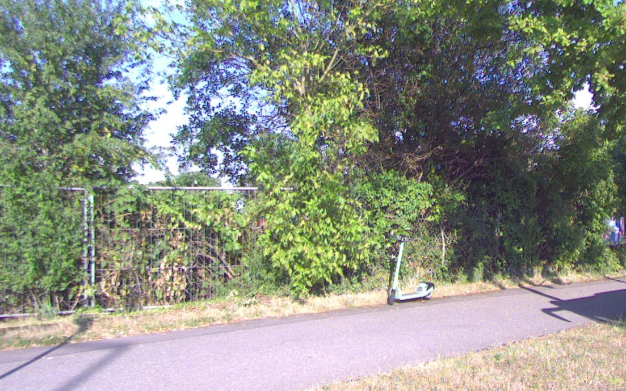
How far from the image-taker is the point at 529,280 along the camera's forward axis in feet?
42.6

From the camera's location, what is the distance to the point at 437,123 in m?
11.3

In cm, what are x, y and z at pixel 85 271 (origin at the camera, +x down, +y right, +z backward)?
(112, -339, -886)

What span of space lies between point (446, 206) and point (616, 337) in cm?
492

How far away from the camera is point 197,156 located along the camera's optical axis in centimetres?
1158

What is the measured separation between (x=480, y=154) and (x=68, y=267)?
8.50m

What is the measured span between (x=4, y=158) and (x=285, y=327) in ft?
14.8

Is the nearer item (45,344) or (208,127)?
(45,344)

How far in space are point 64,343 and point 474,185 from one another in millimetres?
9792

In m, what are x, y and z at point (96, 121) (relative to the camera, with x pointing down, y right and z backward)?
(-1.04, -3.21, -9.00)

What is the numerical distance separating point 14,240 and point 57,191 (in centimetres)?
86

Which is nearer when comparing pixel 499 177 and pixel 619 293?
pixel 619 293

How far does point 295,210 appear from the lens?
29.2 ft

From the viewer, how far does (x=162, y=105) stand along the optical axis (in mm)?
10002

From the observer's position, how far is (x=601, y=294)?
11.3m

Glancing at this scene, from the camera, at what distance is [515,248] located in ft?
43.2

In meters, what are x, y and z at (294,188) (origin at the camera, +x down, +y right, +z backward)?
(-0.10, -0.27, -9.25)

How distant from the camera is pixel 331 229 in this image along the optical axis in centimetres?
934

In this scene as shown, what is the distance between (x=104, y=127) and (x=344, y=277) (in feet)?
15.1

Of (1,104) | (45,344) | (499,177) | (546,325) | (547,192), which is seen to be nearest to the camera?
(45,344)

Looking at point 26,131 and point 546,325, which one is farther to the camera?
point 26,131

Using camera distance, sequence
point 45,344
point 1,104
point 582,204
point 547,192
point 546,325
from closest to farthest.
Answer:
point 45,344
point 546,325
point 1,104
point 547,192
point 582,204

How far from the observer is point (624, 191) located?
59.7 feet
